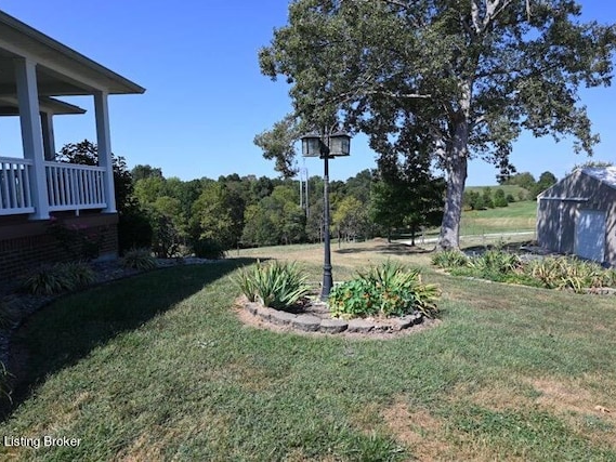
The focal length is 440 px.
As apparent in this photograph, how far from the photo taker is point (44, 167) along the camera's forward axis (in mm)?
7111

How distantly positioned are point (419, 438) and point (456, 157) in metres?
13.7

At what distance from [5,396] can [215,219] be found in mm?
47845

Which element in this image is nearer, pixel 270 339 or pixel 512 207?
pixel 270 339

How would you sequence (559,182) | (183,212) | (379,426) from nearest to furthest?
(379,426), (559,182), (183,212)

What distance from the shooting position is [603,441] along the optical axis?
9.52ft

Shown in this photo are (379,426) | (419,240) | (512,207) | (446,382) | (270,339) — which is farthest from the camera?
(512,207)

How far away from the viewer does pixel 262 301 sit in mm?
5083

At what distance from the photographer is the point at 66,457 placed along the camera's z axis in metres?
2.48

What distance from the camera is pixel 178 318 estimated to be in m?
4.83

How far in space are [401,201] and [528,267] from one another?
8796 millimetres

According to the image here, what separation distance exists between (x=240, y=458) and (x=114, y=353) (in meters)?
1.84

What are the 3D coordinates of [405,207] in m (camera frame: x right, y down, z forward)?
(4.02, -0.98, 18.37)

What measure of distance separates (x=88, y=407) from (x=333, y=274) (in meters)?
5.68

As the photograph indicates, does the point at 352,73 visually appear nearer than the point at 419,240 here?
Yes

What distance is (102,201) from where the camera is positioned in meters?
9.03

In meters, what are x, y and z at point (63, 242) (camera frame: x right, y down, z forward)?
(-3.89, 0.19, 7.05)

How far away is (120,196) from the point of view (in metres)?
10.5

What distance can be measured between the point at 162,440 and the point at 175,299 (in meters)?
3.10

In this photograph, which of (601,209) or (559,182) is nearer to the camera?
(601,209)

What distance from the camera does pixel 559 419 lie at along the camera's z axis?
3.11 m

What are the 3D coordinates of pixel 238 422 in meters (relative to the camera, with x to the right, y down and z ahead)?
(-0.45, 1.24, 2.87)

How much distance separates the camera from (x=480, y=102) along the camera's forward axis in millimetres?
14606
